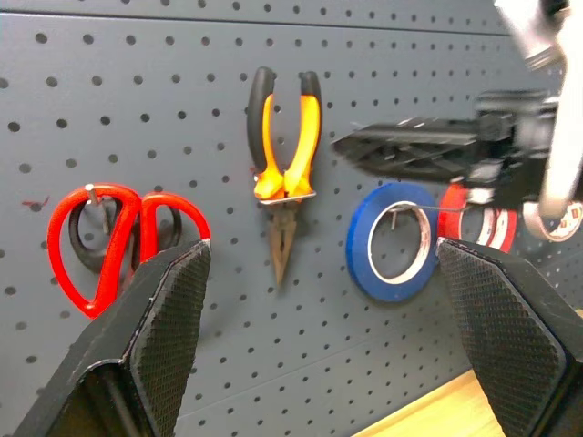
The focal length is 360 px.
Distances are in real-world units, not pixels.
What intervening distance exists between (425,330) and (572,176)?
325mm

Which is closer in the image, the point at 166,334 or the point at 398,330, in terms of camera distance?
the point at 166,334

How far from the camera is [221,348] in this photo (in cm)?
31.4

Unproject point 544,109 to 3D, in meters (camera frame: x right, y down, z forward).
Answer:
(0.113, -0.049, 0.157)

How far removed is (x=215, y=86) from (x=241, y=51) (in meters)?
0.035

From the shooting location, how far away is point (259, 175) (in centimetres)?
27.4

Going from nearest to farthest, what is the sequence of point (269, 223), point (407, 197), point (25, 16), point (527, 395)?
point (527, 395), point (25, 16), point (269, 223), point (407, 197)

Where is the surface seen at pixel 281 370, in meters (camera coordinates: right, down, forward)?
(-0.008, 0.147, 0.348)

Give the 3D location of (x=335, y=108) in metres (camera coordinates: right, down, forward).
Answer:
(0.040, -0.100, 0.321)

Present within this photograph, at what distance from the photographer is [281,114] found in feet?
0.973

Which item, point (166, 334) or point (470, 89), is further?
point (470, 89)

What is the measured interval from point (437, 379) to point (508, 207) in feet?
1.155

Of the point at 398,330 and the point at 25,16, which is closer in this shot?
the point at 25,16

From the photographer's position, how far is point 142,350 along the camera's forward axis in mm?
63

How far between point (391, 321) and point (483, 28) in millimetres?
344

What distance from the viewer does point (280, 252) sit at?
1.017 feet

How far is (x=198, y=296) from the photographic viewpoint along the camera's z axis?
9.5 cm

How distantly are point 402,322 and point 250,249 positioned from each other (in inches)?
8.40

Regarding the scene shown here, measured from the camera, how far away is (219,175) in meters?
0.281

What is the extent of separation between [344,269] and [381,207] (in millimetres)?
72

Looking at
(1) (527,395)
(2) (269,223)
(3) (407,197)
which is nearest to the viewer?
(1) (527,395)

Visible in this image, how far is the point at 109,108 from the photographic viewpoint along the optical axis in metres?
0.243

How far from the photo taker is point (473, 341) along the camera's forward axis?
87 mm
